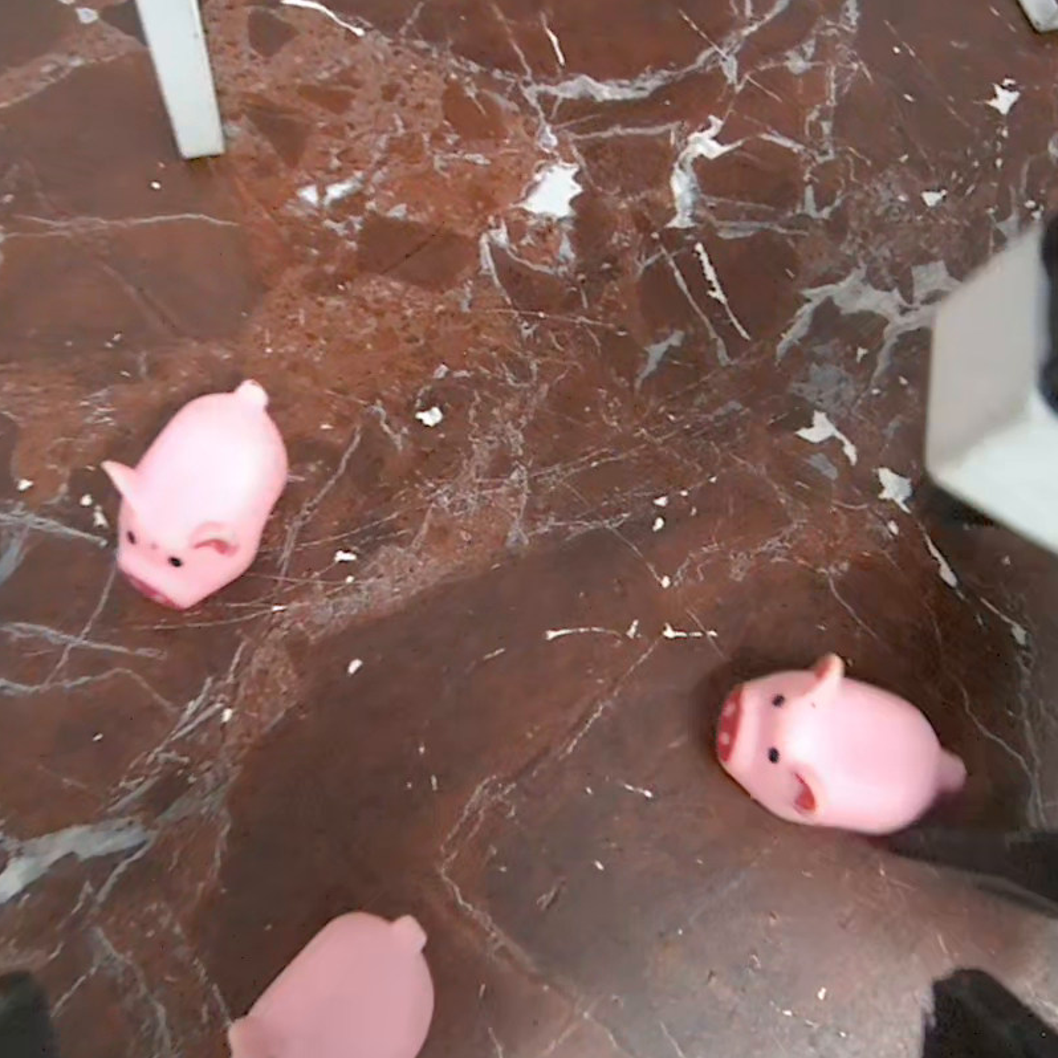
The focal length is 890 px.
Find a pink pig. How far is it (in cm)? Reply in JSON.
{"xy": [199, 493], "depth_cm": 19.7}
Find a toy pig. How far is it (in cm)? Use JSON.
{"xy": [332, 1029], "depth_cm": 16.8}
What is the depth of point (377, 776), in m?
0.21
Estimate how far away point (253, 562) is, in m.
0.22
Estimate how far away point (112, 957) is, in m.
0.19
